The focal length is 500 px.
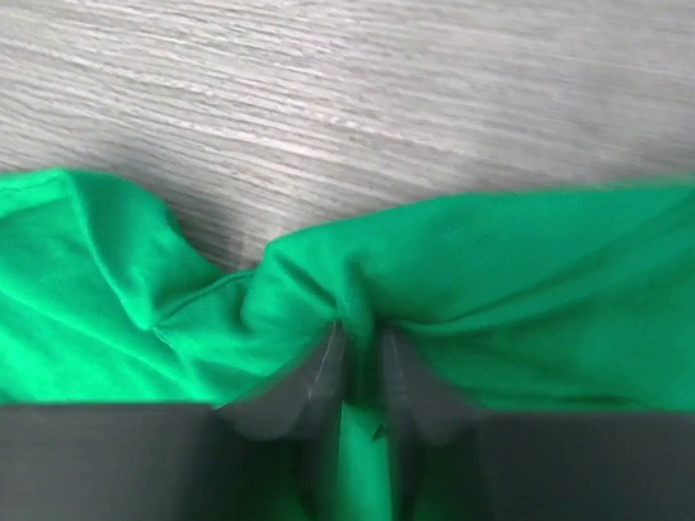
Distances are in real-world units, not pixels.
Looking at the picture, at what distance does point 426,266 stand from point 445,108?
4.5 centimetres

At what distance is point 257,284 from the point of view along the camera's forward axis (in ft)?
0.52

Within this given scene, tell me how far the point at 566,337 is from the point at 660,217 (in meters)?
0.04

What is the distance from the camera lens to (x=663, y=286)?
11.7cm

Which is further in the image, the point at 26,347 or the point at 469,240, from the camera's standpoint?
the point at 26,347

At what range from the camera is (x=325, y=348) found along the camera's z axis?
0.388 feet

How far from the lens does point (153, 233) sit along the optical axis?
0.17 meters

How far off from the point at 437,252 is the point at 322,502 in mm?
74

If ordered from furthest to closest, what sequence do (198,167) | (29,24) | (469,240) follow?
(29,24) > (198,167) > (469,240)

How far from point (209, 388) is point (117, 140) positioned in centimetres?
9.9

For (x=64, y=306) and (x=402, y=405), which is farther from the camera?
(x=64, y=306)

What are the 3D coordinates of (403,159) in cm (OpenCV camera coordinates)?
(1.6, -2.9, 14.5)

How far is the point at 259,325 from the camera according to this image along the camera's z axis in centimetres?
15.7

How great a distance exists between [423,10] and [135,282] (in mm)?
123

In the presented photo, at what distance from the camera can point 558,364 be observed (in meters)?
0.13

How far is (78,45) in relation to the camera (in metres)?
0.20

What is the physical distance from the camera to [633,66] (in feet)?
0.39

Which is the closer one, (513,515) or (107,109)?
(513,515)

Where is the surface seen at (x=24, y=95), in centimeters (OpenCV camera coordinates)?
(-13.2, -6.7, 21.0)

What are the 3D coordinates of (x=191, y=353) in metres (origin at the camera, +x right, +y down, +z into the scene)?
(-0.052, 0.031, 0.167)

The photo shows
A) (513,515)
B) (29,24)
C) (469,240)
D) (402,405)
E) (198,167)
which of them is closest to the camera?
(513,515)

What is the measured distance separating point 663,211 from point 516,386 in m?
0.06

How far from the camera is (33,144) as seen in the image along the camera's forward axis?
210 mm
